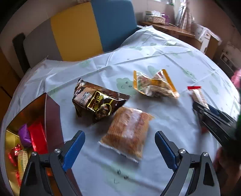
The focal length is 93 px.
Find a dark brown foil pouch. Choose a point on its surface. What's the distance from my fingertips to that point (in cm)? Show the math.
Where the fingertips would meet: pixel (119, 129), depth ≈ 13.1 cm
Dark brown foil pouch: pixel (98, 101), depth ≈ 15.5 cm
Ahead = object depth - fingertip depth = 15.5 - 13.1 = 2.4 cm
Right of the fingertips ≈ -3.6 cm
Down from the fingertips ≈ -4.1 cm
Distance = √(ahead² + right² + down²) = √(2.4² + (-3.6)² + (-4.1)²) = 6.0 cm
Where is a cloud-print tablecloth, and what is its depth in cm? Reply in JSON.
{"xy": [173, 63], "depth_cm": 26.0}
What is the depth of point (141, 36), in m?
0.59
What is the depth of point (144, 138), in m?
0.14
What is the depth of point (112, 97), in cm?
16.0
